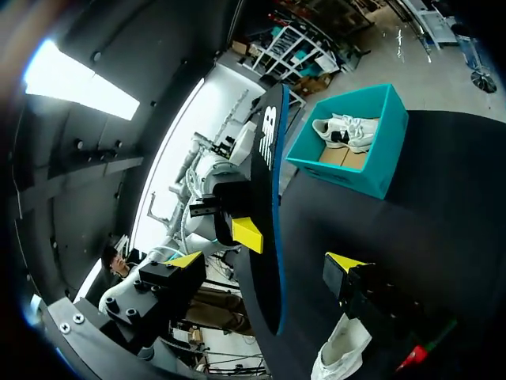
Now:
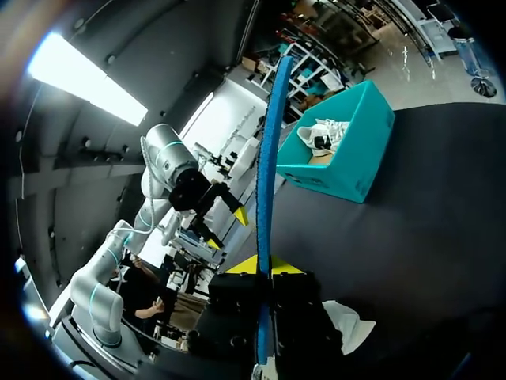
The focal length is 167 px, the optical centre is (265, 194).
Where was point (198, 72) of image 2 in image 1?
[187, 59]
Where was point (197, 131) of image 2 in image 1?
[190, 117]
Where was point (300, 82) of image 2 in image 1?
[294, 64]
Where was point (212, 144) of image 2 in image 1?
[206, 130]
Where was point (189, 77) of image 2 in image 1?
[178, 65]
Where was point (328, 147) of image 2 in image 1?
[345, 142]
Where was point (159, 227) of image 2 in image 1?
[162, 221]
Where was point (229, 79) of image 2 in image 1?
[220, 64]
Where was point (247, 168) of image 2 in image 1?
[248, 153]
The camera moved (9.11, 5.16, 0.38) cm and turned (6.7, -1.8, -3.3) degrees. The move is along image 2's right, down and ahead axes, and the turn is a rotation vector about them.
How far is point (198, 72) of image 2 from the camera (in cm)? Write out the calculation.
Same point in image 1: (187, 59)
Lens distortion: too large to triangulate
Depth ≈ 368.9 cm
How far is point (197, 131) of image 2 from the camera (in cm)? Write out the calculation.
Same point in image 1: (190, 117)
Lens distortion: too large to triangulate
Depth ≈ 420.4 cm
